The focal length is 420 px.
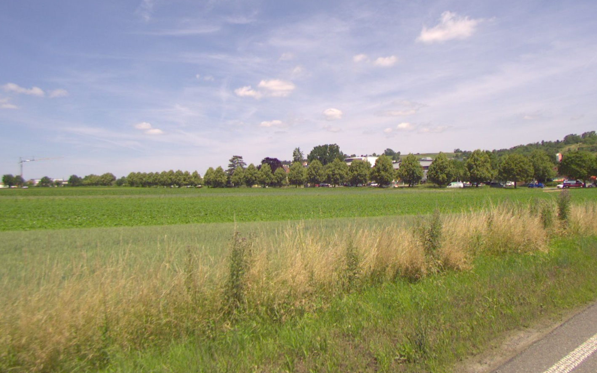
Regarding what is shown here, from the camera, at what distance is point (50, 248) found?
11.5 m

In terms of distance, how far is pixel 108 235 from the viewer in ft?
47.9

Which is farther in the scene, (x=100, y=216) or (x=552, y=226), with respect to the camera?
(x=100, y=216)

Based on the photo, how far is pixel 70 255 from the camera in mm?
9874

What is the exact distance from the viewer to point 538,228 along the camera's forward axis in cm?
877

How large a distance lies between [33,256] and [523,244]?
34.1ft

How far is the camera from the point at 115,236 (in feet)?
43.5

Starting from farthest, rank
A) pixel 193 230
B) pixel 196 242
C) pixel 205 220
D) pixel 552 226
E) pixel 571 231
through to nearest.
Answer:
pixel 205 220, pixel 193 230, pixel 196 242, pixel 571 231, pixel 552 226

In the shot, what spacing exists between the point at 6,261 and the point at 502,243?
10041 millimetres

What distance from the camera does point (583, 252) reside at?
727cm

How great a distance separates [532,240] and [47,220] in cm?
2206

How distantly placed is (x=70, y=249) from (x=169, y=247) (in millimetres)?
2681

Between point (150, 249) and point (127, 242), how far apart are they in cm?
156

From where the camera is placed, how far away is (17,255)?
412 inches

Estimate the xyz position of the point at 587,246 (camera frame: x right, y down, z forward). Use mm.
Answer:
(5495, 1104, 7864)

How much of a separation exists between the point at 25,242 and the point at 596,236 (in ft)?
50.4

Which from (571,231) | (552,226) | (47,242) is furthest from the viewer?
(47,242)

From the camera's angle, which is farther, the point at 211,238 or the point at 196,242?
the point at 211,238

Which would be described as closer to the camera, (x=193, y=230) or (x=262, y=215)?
(x=193, y=230)

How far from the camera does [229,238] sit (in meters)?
14.0

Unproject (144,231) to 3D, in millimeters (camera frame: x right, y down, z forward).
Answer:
(-5926, 1660, 16286)

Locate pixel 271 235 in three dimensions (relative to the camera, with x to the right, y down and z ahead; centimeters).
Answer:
(-86, 150, 1336)

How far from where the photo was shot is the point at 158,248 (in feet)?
35.2
